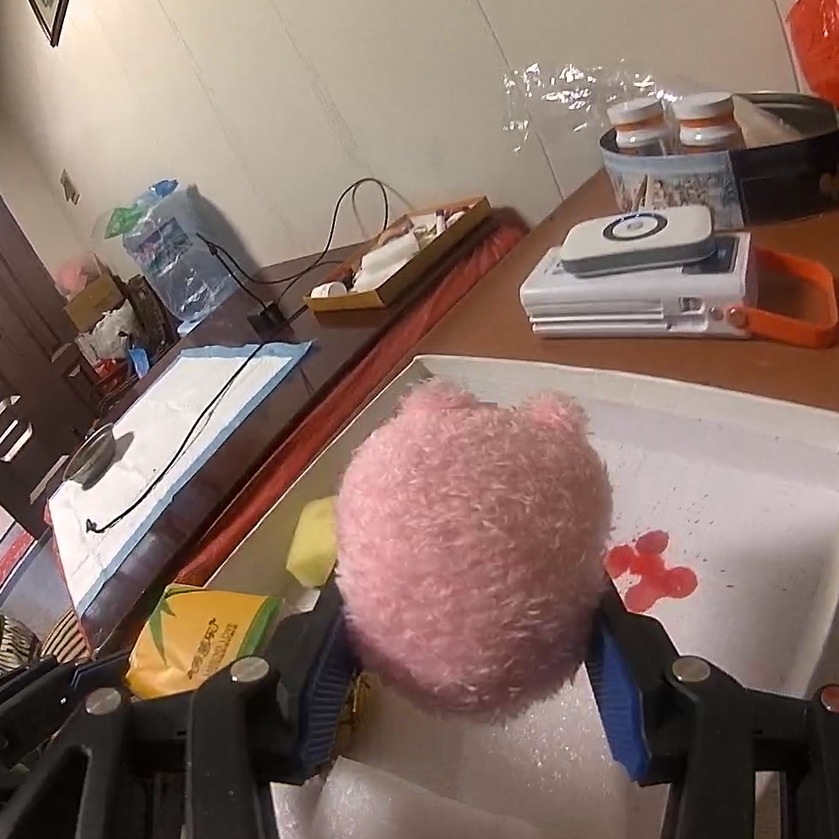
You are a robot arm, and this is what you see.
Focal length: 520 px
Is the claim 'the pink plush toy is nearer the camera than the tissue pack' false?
no
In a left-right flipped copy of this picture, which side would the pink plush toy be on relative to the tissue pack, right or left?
left
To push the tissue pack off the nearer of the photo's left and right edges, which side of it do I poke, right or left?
right
